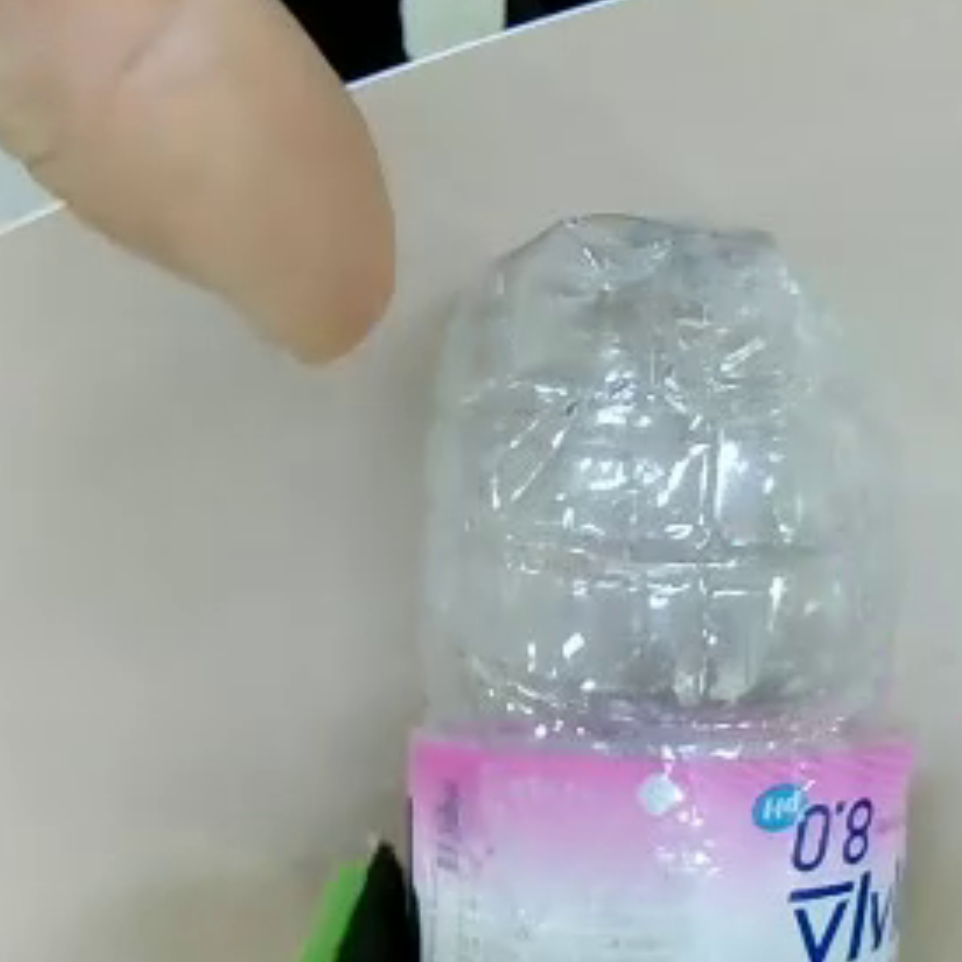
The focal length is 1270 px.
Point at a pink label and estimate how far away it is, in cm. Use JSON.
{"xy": [655, 907], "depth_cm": 12.1}
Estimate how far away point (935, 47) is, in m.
0.175
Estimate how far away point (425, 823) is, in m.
0.131
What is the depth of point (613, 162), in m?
0.170
